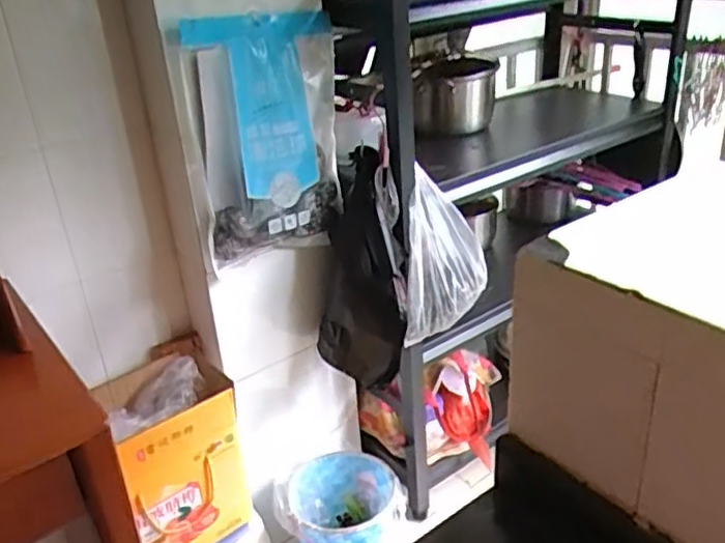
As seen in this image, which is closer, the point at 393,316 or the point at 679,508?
the point at 679,508

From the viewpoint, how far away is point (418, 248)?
1273 millimetres

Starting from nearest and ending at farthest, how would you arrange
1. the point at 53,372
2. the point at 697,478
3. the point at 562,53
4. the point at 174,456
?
the point at 697,478, the point at 53,372, the point at 174,456, the point at 562,53

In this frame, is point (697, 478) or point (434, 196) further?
point (434, 196)

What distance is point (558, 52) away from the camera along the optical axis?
82.45 inches

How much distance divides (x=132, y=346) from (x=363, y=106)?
0.691 m

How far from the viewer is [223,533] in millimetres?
1282

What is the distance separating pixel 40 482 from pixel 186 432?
15.94 inches

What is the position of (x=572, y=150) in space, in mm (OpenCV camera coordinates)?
(500, -287, 1625)

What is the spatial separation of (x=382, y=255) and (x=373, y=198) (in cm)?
10.8

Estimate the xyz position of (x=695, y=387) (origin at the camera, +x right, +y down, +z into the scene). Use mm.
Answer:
(238, 83, 487)

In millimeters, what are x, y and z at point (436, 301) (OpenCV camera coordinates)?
(141, 56, 1294)

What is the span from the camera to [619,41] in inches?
85.30

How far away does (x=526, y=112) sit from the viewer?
2.056 meters

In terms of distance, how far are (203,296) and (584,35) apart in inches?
58.74

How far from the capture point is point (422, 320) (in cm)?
129.0

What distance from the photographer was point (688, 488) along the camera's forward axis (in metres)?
0.529

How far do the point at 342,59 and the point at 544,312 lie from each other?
1.249 m

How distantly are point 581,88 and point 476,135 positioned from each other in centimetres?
72.2

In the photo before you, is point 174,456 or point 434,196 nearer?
point 174,456

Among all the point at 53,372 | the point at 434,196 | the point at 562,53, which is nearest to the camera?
the point at 53,372

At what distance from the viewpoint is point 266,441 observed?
61.71 inches

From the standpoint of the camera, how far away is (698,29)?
68.96 inches
